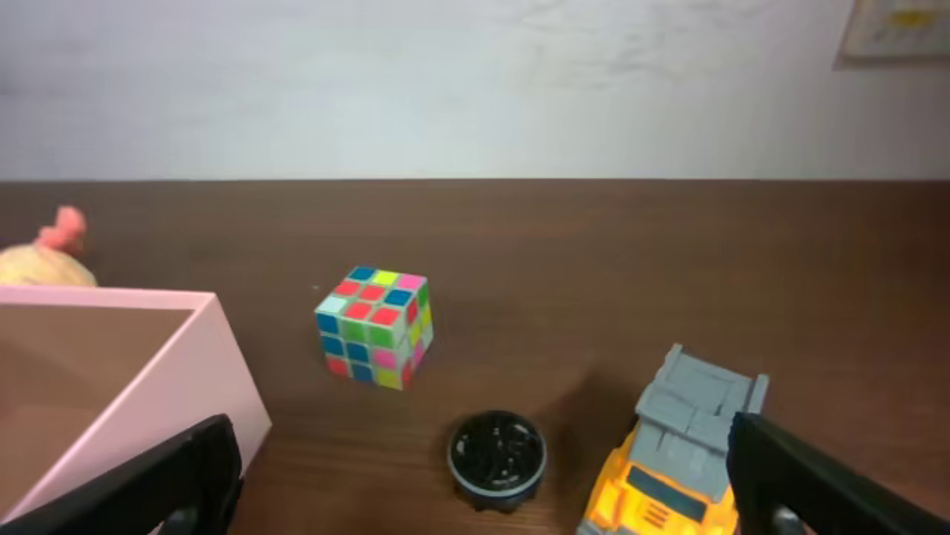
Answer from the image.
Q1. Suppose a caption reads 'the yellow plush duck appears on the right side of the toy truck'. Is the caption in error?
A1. yes

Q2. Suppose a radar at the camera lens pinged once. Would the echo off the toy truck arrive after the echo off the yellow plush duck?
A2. no

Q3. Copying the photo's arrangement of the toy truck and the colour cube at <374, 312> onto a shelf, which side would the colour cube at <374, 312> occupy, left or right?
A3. left

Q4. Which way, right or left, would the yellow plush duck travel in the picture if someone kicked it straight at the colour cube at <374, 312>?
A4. right

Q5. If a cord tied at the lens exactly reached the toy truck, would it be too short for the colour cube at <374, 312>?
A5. yes

